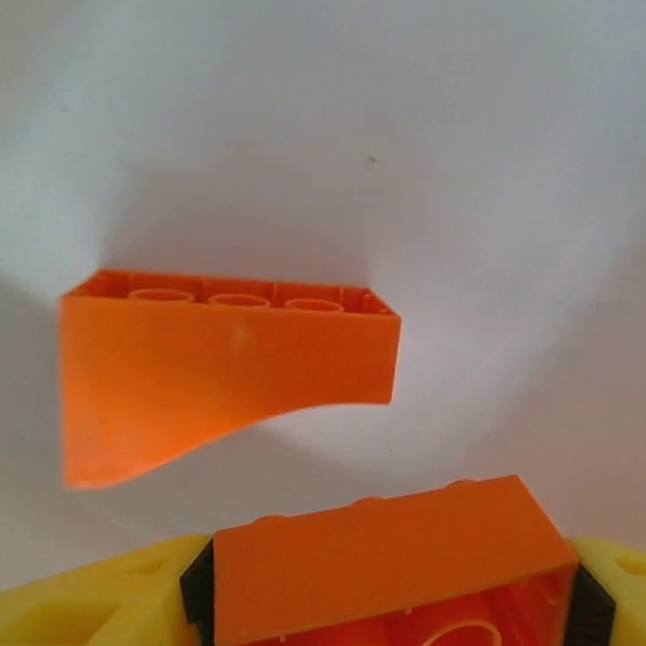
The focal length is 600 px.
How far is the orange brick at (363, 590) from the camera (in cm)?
7.8
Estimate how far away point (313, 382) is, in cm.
11.9
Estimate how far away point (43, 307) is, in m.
0.132
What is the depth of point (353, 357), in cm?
12.1
